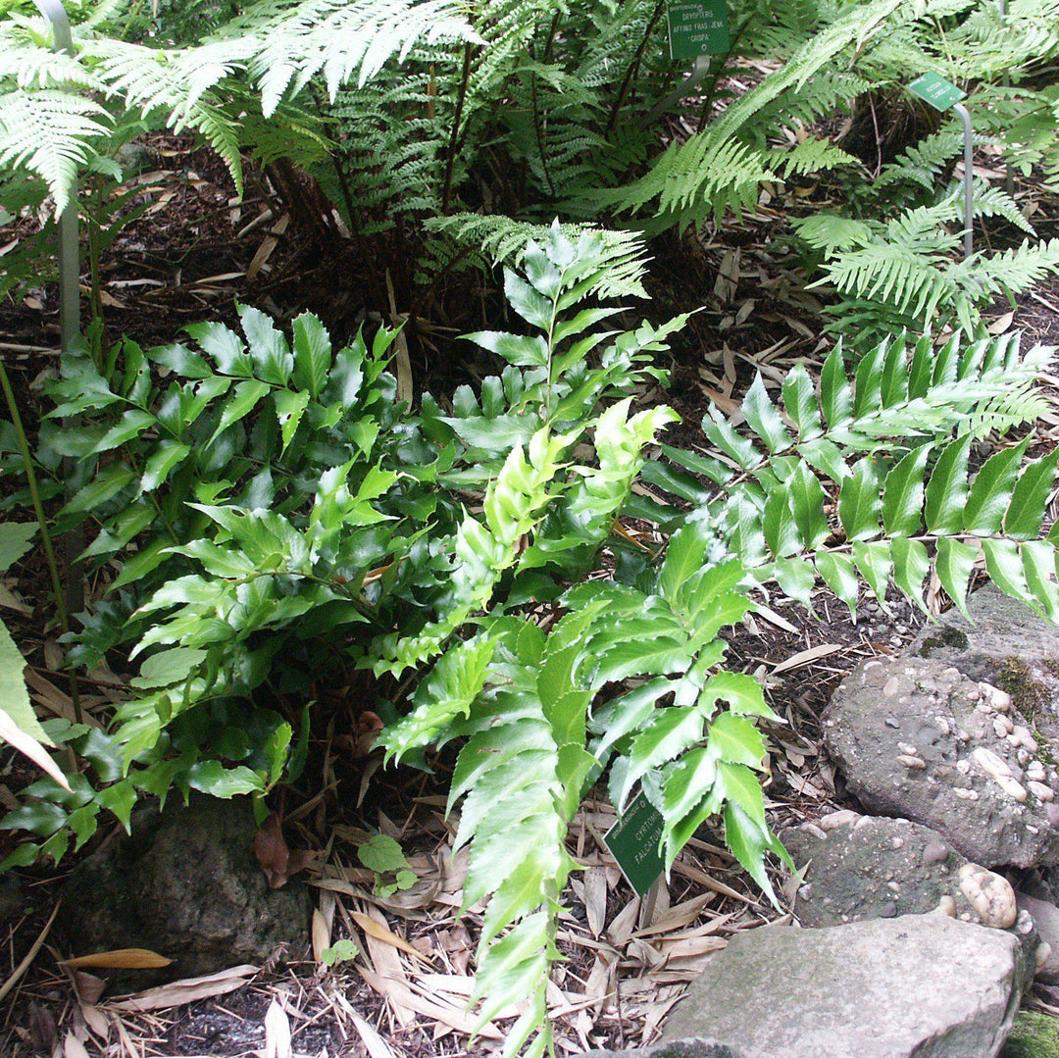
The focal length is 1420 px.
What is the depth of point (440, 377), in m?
1.68
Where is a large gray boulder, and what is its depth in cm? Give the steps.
Position in the image: (185, 894)
Edges: (65, 894), (308, 896)
Size in pixels = √((308 − 65)² + (896 − 894)²) = 243 px
Real size ≈ 20.3 cm
Distance = focal length × real size ÷ size in pixels = 1420 × 20.3 ÷ 243 = 118.6 cm
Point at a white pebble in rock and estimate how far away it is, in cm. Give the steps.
Position in the image: (988, 896)
Edges: (964, 864), (1013, 925)
Size in pixels = √((1013 − 964)² + (925 − 864)²) = 78 px
Real size ≈ 7.0 cm
Distance = focal length × real size ÷ size in pixels = 1420 × 7.0 ÷ 78 = 127.4 cm
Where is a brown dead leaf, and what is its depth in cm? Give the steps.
Position in the image: (186, 990)
Edges: (106, 1008), (256, 971)
Size in pixels = √((256 − 106)² + (1008 − 971)²) = 154 px
Real size ≈ 12.9 cm
Distance = focal length × real size ÷ size in pixels = 1420 × 12.9 ÷ 154 = 118.9 cm
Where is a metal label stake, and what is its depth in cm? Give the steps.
Position in the image: (943, 103)
Edges: (935, 74), (974, 251)
Size in pixels = √((974 − 935)² + (251 − 74)²) = 181 px
Real size ≈ 22.4 cm
Distance = focal length × real size ÷ size in pixels = 1420 × 22.4 ÷ 181 = 175.7 cm
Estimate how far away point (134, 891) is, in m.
1.17
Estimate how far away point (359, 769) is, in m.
1.31
